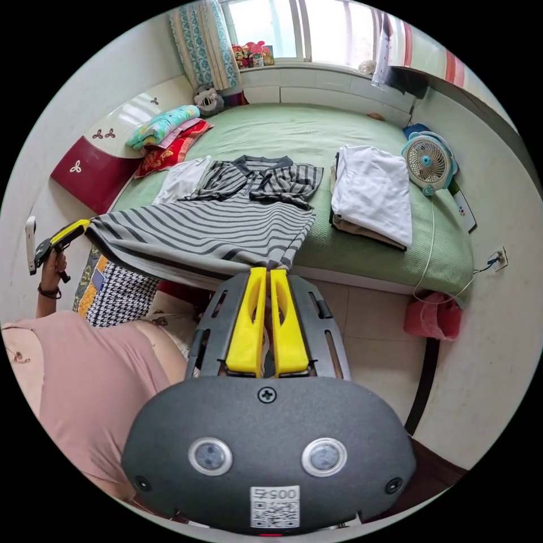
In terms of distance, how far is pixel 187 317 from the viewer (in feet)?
1.54

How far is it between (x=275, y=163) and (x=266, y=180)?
0.15 meters

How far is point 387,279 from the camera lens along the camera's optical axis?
1.896ft

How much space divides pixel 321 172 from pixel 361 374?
1230mm

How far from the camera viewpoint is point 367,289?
3.309ft

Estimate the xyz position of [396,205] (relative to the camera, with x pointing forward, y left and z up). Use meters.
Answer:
(0.457, -0.468, 0.260)

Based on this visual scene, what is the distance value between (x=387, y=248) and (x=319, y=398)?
0.66 meters

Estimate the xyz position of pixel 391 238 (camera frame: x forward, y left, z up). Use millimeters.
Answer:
(452, -409, 120)

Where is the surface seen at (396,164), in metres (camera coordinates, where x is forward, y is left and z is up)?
(0.454, -0.532, 0.470)

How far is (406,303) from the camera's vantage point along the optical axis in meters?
0.94

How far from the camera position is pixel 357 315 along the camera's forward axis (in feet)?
3.17

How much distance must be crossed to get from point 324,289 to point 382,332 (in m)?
0.52

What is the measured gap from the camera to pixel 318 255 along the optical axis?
59.9cm

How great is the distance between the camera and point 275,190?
2.104 ft

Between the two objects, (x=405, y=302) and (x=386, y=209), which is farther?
(x=405, y=302)

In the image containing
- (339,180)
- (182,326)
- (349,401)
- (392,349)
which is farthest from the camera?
(392,349)

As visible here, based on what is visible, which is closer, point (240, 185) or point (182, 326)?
point (182, 326)

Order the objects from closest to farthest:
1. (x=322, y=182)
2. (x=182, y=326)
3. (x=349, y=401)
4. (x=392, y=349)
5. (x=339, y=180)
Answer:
1. (x=349, y=401)
2. (x=182, y=326)
3. (x=339, y=180)
4. (x=322, y=182)
5. (x=392, y=349)

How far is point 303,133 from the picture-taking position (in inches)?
33.05

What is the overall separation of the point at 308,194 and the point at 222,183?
1.407ft

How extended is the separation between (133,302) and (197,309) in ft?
2.19

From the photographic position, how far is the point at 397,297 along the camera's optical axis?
0.96m

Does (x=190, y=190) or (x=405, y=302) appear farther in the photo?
(x=405, y=302)
